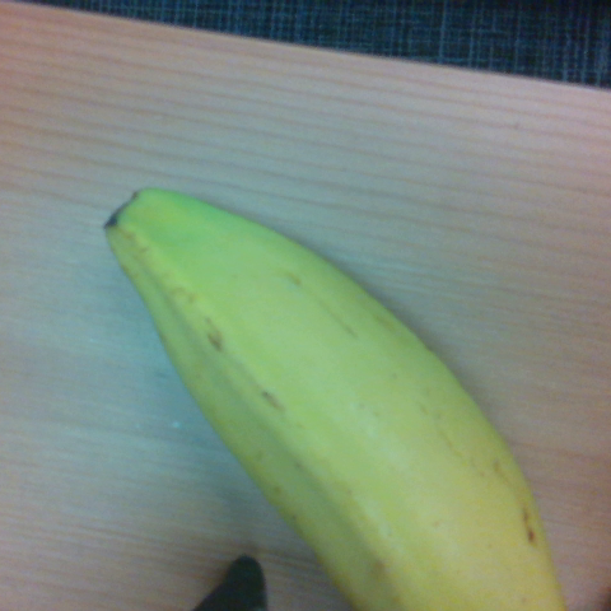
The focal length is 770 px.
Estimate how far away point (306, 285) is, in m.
0.121
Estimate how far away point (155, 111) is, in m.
0.154
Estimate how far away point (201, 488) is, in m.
0.147
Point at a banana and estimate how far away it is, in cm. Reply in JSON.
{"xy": [335, 420], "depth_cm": 11.1}
